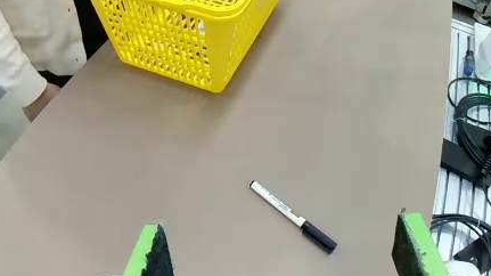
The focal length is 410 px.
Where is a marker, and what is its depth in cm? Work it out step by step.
Position in the image: (320, 240)
Edge pixels: (250, 183), (333, 249)
Size in the image = √((333 - 250)² + (249 - 183)²) = 106 px
Physical size ≈ 13.7 cm
Distance = focal length × physical size / size in the image = 410 × 13.7 / 106 = 53.0 cm
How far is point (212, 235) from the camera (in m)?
0.49
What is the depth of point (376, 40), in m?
0.76
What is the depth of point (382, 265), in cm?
47.5
